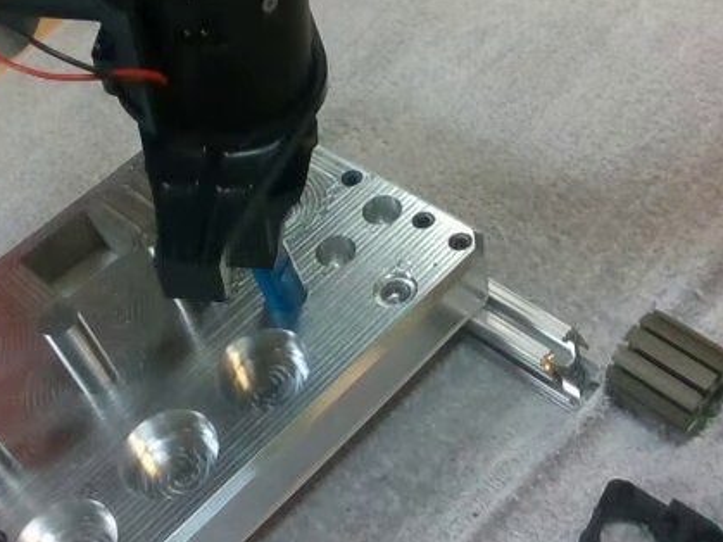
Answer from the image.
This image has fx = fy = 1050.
### How far does the camera sit from pixel (608, 447)?
43.2 cm

### Distance from camera: which is greater, pixel (458, 142) or pixel (366, 202)?
pixel (458, 142)

### distance from pixel (572, 263) to pixel (102, 121)?
28.9 cm

### How far away does pixel (572, 263) sit from the point where this was shot?
49.5 cm

